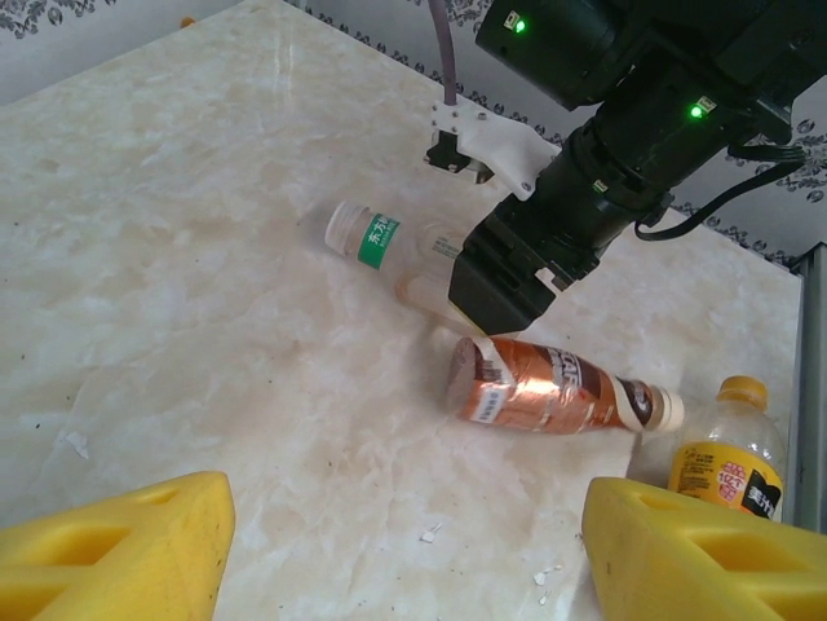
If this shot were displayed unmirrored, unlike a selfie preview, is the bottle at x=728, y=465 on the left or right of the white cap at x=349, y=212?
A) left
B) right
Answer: B
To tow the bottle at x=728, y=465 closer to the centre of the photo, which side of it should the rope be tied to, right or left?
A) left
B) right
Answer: A
